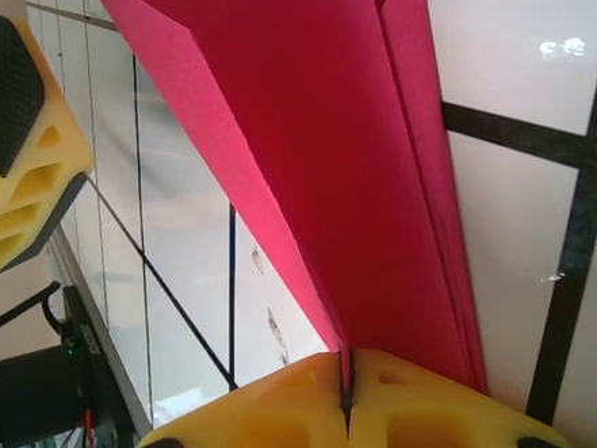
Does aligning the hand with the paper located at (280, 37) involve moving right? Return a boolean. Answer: False
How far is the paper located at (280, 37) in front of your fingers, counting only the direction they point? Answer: 0.018 m.
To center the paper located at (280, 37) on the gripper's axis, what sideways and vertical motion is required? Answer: 0.011 m to the left; 0.056 m up.
